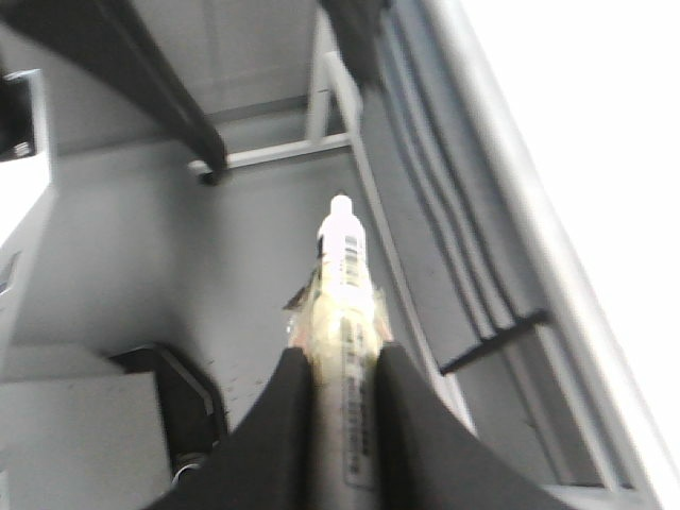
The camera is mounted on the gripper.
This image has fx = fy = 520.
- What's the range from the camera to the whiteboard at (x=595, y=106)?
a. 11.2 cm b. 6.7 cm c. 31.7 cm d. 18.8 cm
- c
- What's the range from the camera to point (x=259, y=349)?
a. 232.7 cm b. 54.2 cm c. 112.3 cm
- c
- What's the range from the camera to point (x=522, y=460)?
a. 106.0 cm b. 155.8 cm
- a
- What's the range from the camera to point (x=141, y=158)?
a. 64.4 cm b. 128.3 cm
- b
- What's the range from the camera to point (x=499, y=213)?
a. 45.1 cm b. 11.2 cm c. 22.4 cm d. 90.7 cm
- a
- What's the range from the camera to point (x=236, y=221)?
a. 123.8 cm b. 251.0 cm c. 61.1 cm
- a
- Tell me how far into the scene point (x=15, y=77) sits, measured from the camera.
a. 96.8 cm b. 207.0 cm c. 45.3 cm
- c
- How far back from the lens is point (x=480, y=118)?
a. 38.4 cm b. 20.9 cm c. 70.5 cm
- a
